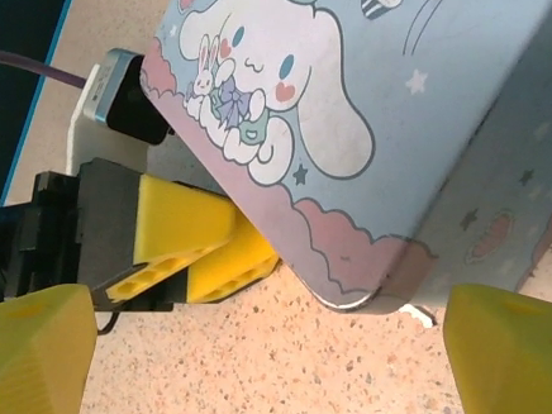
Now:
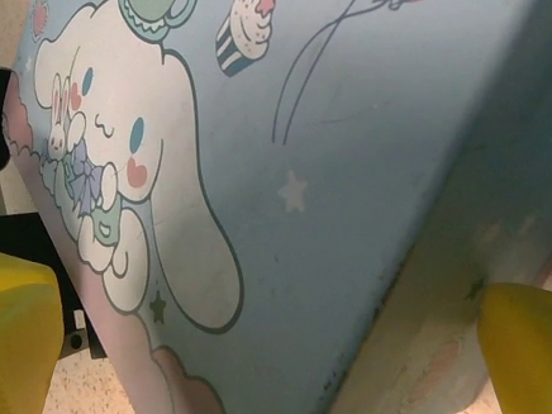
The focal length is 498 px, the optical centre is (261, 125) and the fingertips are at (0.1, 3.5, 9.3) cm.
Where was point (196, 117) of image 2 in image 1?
[342, 47]
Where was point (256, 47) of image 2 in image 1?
[394, 0]
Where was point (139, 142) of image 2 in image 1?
[289, 70]
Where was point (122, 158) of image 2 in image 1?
[271, 84]
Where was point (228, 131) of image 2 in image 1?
[368, 52]
